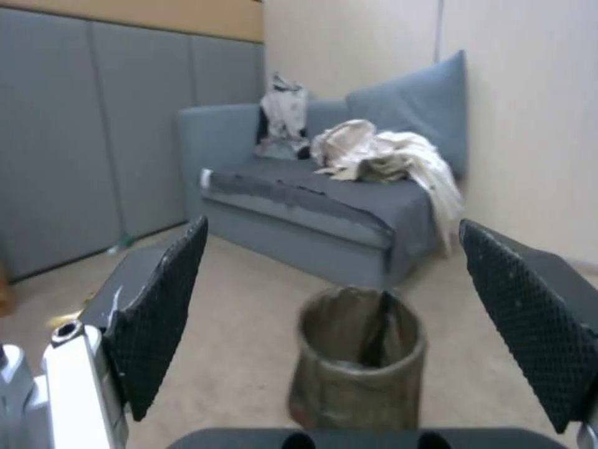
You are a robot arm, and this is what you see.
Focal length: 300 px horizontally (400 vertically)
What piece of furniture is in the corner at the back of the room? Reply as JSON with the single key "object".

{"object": "sofa"}

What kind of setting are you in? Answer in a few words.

Indoors, in a room

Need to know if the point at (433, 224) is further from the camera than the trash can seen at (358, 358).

Yes.

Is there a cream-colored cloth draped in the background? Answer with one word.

Yes

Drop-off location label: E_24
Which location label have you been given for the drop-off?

The drop-off location label is E_24.

